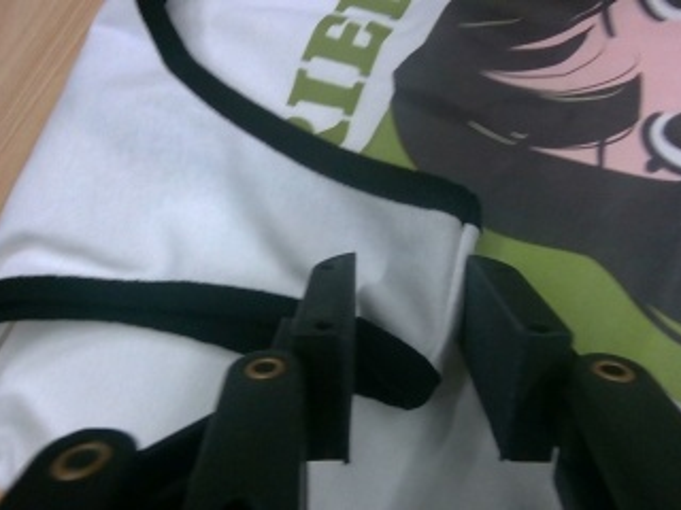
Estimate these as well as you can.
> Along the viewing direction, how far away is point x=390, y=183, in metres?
0.117 metres
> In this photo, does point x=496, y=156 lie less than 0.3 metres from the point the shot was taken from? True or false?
true
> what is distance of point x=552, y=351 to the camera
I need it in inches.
2.6 inches
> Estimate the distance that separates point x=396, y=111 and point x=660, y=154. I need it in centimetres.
6.8 centimetres
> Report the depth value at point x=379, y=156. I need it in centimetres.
12.8 centimetres
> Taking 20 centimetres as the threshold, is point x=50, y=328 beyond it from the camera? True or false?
false
